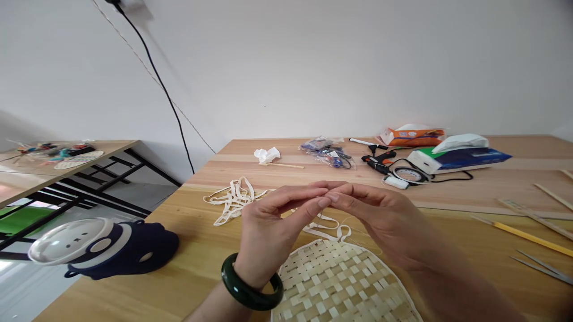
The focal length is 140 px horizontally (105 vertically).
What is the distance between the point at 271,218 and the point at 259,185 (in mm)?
310

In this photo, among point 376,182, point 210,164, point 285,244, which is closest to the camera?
point 285,244

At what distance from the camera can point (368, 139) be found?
23.74 inches

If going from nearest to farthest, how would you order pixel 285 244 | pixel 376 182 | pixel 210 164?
1. pixel 285 244
2. pixel 376 182
3. pixel 210 164

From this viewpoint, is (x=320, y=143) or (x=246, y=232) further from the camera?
(x=320, y=143)

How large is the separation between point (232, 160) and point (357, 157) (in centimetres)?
49.2

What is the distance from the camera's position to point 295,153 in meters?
0.578

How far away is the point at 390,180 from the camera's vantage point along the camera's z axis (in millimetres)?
384

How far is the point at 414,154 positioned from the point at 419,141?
0.130 metres

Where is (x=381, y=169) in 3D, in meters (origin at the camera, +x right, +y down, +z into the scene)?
(0.286, 0.030, 0.418)

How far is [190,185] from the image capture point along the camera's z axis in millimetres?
494

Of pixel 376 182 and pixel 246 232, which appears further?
pixel 376 182

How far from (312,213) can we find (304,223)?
1.4 cm

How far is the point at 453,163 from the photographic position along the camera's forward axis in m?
0.385

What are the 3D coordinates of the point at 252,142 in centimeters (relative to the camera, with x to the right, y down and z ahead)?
(-16.5, -13.0, 71.5)

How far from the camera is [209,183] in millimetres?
491

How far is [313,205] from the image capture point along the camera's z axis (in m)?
0.140

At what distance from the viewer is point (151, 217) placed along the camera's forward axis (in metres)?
0.412

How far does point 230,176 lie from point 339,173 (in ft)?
1.229

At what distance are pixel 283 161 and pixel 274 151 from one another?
0.079 meters

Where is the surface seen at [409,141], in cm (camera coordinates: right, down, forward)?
(44.7, -9.8, 50.6)

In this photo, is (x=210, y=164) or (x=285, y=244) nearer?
(x=285, y=244)

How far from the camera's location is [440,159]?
0.388 meters
